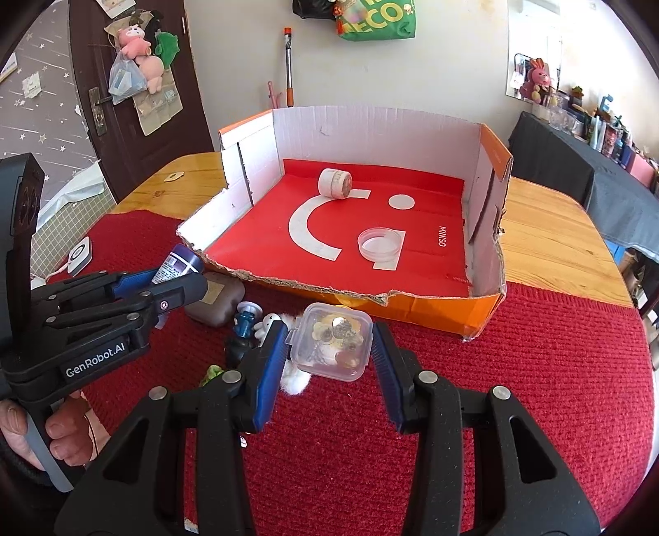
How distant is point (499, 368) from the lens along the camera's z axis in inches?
5.73

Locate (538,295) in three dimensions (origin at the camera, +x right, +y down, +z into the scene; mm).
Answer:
(204, 32, 182)

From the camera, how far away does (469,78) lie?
0.792 m

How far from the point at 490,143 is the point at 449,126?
0.074m

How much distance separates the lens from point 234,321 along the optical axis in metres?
0.199

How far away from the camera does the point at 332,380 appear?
160 millimetres

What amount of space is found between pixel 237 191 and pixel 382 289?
209 millimetres

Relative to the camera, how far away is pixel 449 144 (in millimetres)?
254

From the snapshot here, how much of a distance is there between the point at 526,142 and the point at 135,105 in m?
1.876

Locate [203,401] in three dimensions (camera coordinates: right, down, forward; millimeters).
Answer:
(-36, 41, 60)

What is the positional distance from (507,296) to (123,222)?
1.903ft

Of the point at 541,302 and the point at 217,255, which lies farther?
the point at 217,255

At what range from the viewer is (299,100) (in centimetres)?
115.4

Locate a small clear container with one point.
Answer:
(332, 346)

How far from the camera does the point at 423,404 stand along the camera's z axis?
0.065 metres

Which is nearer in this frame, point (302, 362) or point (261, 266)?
point (302, 362)

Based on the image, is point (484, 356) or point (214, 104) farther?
point (214, 104)

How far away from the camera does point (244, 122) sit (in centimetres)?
25.8
